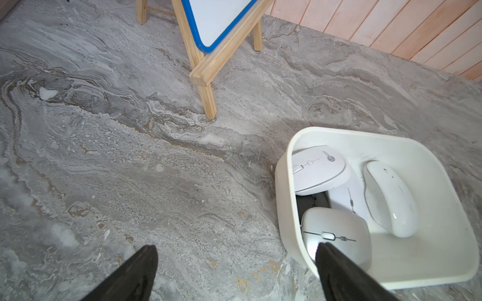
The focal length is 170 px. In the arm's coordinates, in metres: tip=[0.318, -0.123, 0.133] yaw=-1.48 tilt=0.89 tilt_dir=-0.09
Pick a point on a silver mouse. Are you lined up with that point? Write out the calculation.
Silver mouse: at (332, 226)
Where the gripper would land if it went straight down: (215, 239)
Gap right in the image ≈ 0.119 m
Gap up in the image ≈ 0.013 m
Image right, in the arm's axes = (cos(yaw), sin(yaw)) = (cos(-1.48), sin(-1.48)) = (0.091, -0.996)
Image up, in the arm's axes = (-sin(yaw), cos(yaw)) = (0.996, 0.091)
Move = gap right * image right + gap up * image up = 0.119 * (0.091, -0.996) + 0.013 * (0.996, 0.091) = (0.024, -0.117) m
Goal = tip + move = (0.318, -0.123) + (0.024, -0.117) = (0.342, -0.240) m
Length of the move = sqrt(0.024^2 + (-0.117)^2) = 0.119 m
Lined up (within 0.02 m)? 0.119 >= 0.02, so no
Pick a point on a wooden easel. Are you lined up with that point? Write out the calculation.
Wooden easel: at (206, 65)
Where the gripper would land if it went straight down: (215, 239)
Gap right in the image ≈ -0.026 m
Gap up in the image ≈ 0.167 m
Image right, in the arm's axes = (cos(yaw), sin(yaw)) = (cos(-1.48), sin(-1.48)) = (0.091, -0.996)
Image up, in the arm's axes = (-sin(yaw), cos(yaw)) = (0.996, 0.091)
Move = gap right * image right + gap up * image up = -0.026 * (0.091, -0.996) + 0.167 * (0.996, 0.091) = (0.164, 0.041) m
Goal = tip + move = (0.318, -0.123) + (0.164, 0.041) = (0.482, -0.082) m
Length of the move = sqrt(0.164^2 + 0.041^2) = 0.169 m
Lined up (within 0.02 m)? 0.169 >= 0.02, so no
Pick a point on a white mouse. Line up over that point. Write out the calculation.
White mouse: at (392, 206)
Where the gripper would land if it went straight down: (215, 239)
Gap right in the image ≈ 0.243 m
Gap up in the image ≈ 0.038 m
Image right, in the arm's axes = (cos(yaw), sin(yaw)) = (cos(-1.48), sin(-1.48)) = (0.091, -0.996)
Image up, in the arm's axes = (-sin(yaw), cos(yaw)) = (0.996, 0.091)
Move = gap right * image right + gap up * image up = 0.243 * (0.091, -0.996) + 0.038 * (0.996, 0.091) = (0.060, -0.239) m
Goal = tip + move = (0.318, -0.123) + (0.060, -0.239) = (0.378, -0.362) m
Length of the move = sqrt(0.060^2 + (-0.239)^2) = 0.246 m
Lined up to begin with (within 0.02 m)? 0.246 >= 0.02, so no
